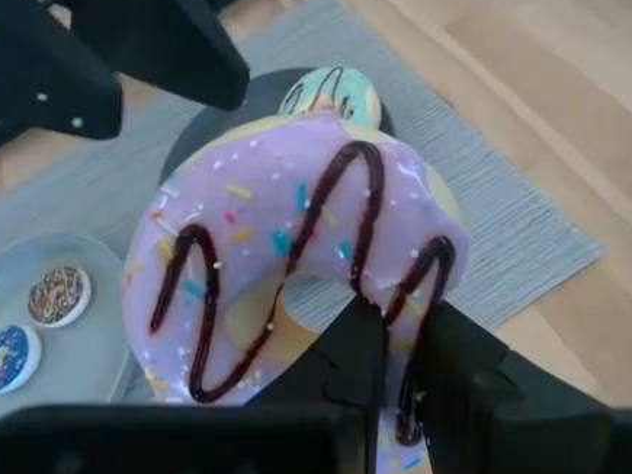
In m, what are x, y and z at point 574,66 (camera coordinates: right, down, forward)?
(0.196, -0.129, 0.339)

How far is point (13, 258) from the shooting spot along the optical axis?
41.3 centimetres

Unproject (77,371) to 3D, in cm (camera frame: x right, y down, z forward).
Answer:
(-17.4, 9.9, 35.9)

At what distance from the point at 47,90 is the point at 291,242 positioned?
2.06 inches

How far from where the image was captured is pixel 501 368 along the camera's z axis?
6.7 cm

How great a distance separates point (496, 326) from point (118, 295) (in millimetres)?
278

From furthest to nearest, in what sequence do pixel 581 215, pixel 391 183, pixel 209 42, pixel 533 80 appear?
pixel 533 80
pixel 581 215
pixel 209 42
pixel 391 183

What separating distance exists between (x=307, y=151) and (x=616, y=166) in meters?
0.293

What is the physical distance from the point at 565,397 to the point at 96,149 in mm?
488

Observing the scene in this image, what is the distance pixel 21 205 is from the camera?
1.534ft

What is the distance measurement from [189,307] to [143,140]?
0.395 meters

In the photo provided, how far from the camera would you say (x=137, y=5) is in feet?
0.404

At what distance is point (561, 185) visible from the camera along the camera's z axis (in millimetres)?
304

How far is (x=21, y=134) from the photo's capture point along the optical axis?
0.518 meters

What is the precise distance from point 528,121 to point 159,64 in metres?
0.288

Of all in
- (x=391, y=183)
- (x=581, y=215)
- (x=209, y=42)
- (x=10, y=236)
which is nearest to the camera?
(x=391, y=183)

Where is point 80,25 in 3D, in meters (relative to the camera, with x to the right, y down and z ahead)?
(-0.069, -0.062, 0.143)

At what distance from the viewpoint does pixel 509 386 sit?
2.45 inches

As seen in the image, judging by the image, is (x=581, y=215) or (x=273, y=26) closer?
(x=581, y=215)

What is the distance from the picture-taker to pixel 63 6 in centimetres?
14.8

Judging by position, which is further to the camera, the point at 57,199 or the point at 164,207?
the point at 57,199

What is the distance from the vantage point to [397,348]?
0.296ft

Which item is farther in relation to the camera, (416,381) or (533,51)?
(533,51)
